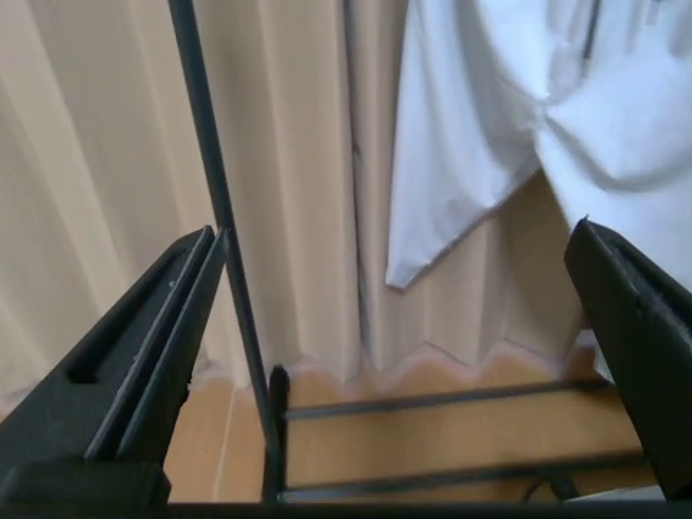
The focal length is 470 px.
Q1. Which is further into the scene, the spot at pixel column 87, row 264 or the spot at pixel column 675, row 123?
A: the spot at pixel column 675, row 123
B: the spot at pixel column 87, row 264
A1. B

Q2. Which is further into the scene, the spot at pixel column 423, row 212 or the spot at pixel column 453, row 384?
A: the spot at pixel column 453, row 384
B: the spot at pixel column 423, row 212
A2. A

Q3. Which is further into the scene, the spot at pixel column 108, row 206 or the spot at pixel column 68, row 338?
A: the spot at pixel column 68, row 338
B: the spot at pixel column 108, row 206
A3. A

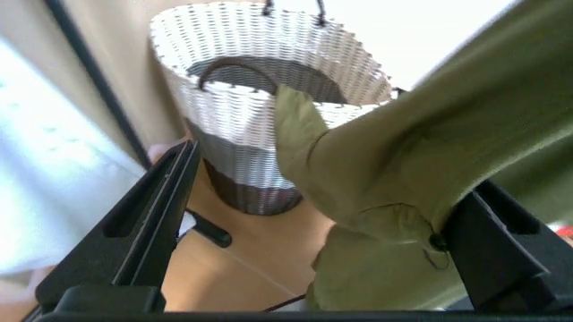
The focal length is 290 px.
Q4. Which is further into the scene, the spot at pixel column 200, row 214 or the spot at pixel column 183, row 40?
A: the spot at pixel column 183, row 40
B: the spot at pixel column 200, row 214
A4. B

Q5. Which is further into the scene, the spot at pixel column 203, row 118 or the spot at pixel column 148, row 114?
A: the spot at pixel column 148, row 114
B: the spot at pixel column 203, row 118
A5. A

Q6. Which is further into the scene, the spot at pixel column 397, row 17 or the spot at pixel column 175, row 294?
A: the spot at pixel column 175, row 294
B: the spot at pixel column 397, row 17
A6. B

